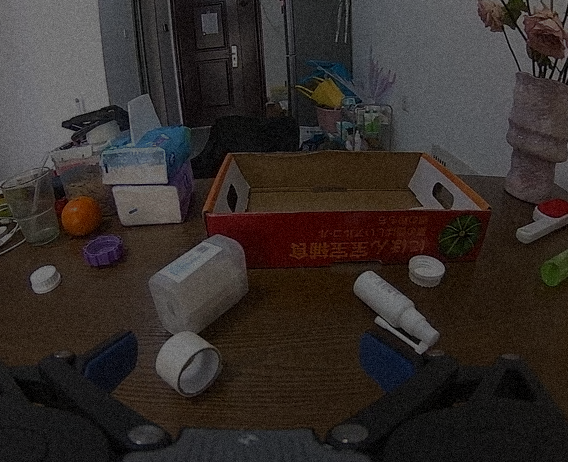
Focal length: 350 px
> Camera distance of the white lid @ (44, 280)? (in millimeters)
351 mm.
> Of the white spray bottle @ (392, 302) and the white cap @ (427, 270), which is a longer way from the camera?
The white cap.
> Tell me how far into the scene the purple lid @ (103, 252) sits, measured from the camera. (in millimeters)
409 mm.
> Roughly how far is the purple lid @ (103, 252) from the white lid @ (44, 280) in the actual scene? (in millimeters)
87 mm.
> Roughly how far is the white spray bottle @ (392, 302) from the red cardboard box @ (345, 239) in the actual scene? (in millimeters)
98 mm.
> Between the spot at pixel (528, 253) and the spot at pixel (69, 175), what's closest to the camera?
The spot at pixel (528, 253).
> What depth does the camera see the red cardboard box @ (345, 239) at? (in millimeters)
377 mm.
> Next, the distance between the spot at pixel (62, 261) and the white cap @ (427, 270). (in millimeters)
469 mm.
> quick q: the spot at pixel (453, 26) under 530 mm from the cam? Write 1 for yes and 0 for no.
0
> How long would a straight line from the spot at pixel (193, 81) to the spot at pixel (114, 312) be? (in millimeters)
4758 mm.
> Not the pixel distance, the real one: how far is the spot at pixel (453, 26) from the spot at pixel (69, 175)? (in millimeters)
1481 mm.
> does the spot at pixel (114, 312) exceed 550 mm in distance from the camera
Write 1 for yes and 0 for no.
0
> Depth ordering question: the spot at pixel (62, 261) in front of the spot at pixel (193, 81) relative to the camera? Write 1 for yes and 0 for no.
1
